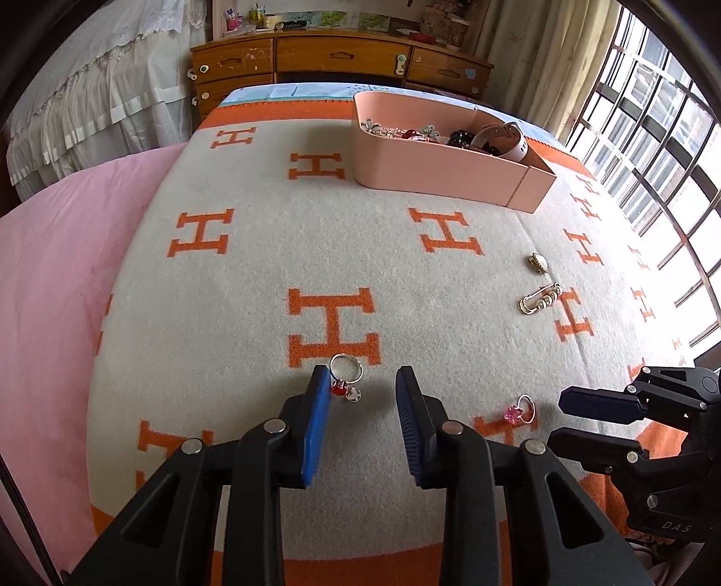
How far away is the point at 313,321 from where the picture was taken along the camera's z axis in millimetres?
143

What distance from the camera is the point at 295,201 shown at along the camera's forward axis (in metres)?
0.19

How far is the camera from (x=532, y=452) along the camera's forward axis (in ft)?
0.20

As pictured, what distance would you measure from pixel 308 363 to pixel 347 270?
0.06m

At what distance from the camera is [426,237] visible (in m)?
0.18

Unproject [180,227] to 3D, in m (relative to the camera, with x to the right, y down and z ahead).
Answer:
(-0.131, -0.057, 0.167)

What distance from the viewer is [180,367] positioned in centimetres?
12.2

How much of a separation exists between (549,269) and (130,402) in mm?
302

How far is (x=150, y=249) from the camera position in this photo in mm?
156

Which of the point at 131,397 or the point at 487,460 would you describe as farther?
the point at 131,397

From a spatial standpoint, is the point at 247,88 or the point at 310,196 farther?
the point at 247,88

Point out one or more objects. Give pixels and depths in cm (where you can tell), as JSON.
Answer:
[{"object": "wooden dresser", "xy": [342, 53]}, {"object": "red stone", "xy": [339, 389], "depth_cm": 12.6}, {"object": "pink sheet", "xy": [58, 270]}, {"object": "watch strap", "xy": [505, 139], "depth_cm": 24.1}, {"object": "pink jewelry box", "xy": [441, 173], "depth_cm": 19.1}]

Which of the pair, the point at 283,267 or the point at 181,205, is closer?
the point at 283,267

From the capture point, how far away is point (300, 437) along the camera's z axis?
0.07 meters

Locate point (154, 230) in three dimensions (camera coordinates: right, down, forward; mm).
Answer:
(-156, -57, 164)

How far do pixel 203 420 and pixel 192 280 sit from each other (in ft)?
0.28

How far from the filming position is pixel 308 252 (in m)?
0.17

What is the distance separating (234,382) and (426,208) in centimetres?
17.6
